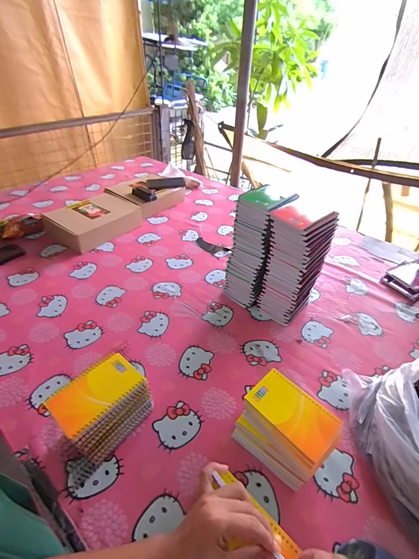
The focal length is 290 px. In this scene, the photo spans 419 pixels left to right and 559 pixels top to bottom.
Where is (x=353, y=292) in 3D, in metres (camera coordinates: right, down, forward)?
(0.426, 0.038, 0.871)

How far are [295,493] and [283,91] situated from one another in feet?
7.63

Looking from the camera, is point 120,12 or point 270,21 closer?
point 120,12

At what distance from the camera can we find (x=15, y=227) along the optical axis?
1005 millimetres

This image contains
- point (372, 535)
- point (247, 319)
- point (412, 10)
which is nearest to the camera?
point (372, 535)

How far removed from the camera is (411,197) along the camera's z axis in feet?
4.97

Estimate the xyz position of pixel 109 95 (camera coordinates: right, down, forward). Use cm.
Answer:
(-58.7, -108.5, 173.2)

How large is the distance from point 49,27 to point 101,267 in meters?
1.24

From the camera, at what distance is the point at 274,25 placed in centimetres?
188.8

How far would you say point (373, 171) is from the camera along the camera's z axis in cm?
157.7

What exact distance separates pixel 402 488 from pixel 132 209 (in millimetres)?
1039

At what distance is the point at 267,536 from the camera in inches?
12.27

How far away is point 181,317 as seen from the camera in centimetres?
76.1

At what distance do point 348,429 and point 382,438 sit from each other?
0.358 ft

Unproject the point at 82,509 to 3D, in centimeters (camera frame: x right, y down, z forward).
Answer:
(-18.9, 34.3, 43.9)

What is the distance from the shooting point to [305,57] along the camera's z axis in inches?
82.59

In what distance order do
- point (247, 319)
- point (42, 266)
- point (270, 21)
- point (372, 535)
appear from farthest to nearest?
point (270, 21), point (42, 266), point (247, 319), point (372, 535)

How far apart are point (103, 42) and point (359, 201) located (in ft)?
5.41

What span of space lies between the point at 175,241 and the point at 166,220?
174 millimetres

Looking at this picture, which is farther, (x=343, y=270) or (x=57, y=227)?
(x=57, y=227)

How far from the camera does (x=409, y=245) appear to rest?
63.17 inches

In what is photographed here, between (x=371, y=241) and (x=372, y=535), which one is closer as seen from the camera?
(x=372, y=535)

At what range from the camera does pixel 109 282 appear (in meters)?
0.86
